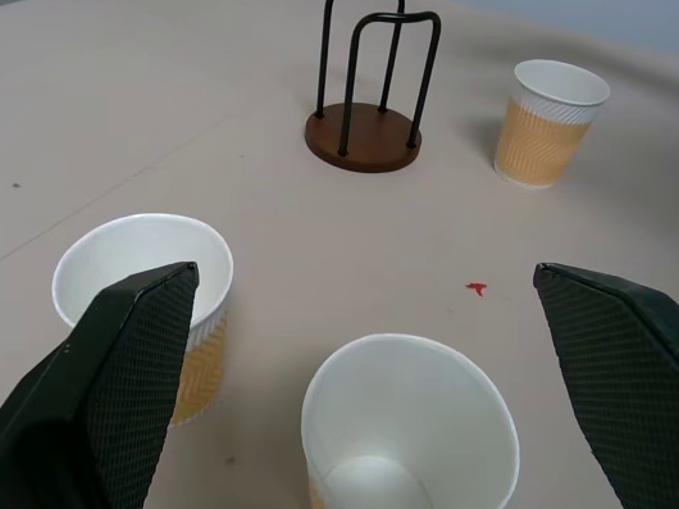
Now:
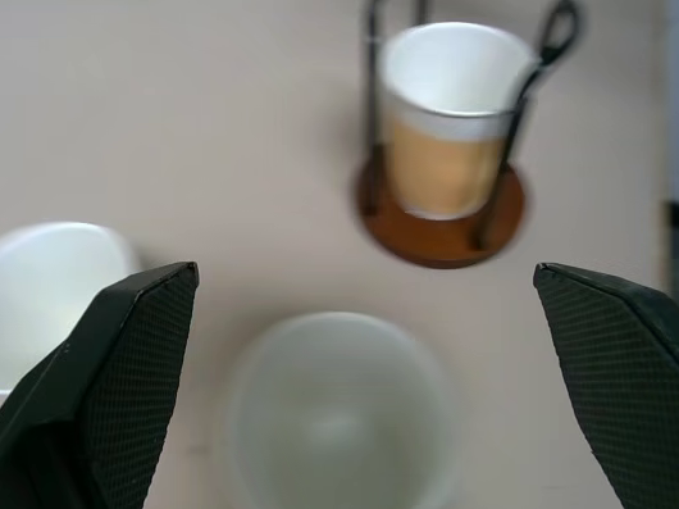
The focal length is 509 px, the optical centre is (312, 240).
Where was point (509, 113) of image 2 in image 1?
moved
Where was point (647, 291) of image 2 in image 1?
on the gripper
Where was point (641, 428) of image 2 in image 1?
on the gripper
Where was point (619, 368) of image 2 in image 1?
on the gripper
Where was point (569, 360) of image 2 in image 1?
on the gripper
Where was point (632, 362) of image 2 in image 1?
on the gripper
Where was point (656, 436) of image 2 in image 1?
on the gripper
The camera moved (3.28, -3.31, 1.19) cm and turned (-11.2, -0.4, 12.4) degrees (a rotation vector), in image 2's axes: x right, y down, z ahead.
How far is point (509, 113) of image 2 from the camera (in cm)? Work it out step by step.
Match in image 1: it moved, so can't triangulate
Depth by eye ≈ 22.5 cm
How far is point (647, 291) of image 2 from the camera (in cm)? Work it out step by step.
Match in image 1: it moves with the camera, so can't triangulate
Depth by eye ≈ 7.8 cm
